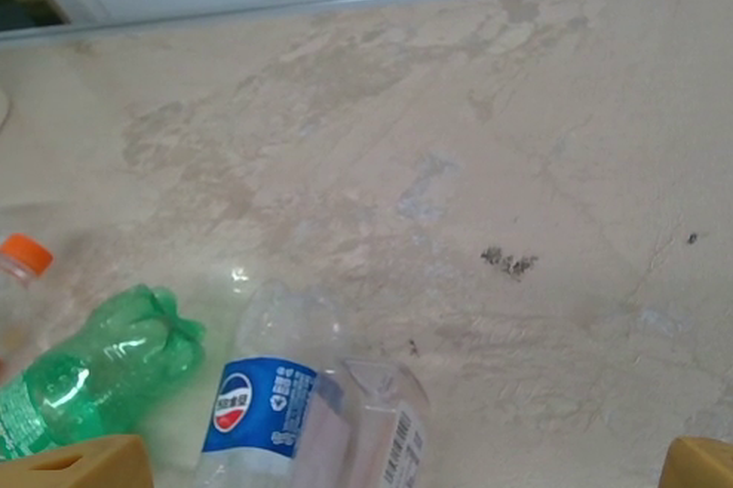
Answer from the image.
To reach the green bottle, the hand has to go left.
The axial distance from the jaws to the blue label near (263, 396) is thirteen centimetres.
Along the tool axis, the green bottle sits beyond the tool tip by sixteen centimetres.
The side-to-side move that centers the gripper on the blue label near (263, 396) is six centimetres to the left.
